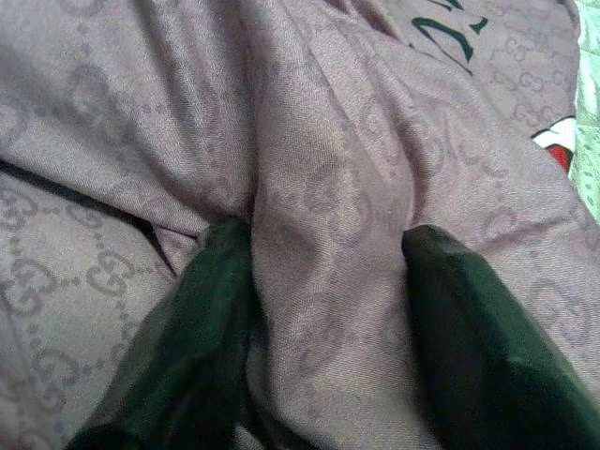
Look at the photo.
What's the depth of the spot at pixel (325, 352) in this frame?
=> ~0.070 meters
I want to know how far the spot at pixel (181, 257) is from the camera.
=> ~0.093 meters
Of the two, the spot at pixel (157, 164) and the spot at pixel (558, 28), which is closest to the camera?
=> the spot at pixel (157, 164)
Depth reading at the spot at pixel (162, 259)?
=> ~0.094 meters
